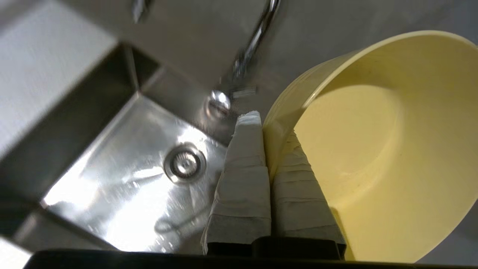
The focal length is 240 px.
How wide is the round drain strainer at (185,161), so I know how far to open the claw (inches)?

4.6

